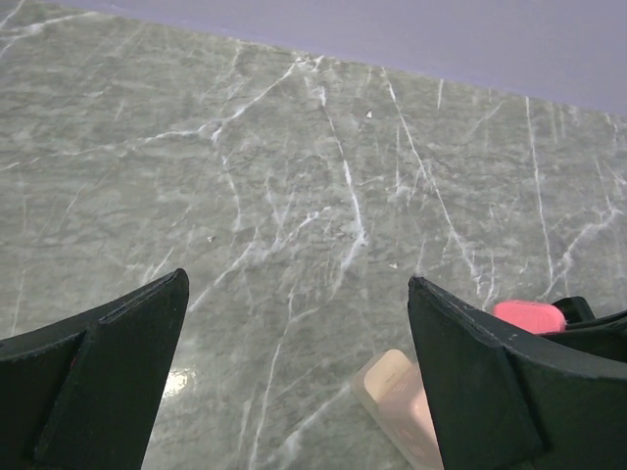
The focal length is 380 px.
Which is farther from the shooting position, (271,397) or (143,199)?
(143,199)

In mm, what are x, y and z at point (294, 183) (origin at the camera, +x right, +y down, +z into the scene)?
(-18, -55, 394)

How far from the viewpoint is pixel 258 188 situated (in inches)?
14.97

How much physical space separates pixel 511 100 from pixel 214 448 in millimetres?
589

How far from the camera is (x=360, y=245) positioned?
38.3 cm

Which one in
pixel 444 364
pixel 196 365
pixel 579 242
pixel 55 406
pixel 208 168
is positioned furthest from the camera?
pixel 579 242

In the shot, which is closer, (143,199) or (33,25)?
(143,199)

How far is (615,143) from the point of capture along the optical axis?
59.1cm

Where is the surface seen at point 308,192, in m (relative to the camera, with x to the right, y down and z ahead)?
(-0.004, -0.046, 0.394)

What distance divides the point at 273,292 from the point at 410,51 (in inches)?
14.78

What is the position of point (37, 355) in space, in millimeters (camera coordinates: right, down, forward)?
(-51, 22, 70)

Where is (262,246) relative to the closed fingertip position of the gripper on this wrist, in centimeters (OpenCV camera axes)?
(-4.0, -1.0, 20.5)

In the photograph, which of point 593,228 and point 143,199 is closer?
point 143,199

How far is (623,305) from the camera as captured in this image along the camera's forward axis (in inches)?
17.48

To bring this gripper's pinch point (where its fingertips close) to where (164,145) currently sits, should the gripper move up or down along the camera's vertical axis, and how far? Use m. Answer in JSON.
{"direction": "up", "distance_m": 0.108}

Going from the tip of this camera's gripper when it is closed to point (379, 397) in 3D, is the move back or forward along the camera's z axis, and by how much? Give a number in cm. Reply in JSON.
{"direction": "forward", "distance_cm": 14.2}

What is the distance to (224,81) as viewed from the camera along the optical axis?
0.429m

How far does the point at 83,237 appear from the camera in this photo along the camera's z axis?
315 mm

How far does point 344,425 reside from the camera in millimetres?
305

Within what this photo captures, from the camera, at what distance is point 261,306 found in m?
0.329

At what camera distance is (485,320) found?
0.098 m

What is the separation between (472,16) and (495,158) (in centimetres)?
17.5

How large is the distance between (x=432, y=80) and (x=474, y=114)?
2.94 inches

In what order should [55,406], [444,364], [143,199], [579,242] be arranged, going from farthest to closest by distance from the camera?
1. [579,242]
2. [143,199]
3. [444,364]
4. [55,406]

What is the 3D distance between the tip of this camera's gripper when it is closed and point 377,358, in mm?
186

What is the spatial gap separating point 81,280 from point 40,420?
26.4cm

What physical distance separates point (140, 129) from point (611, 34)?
0.598 metres
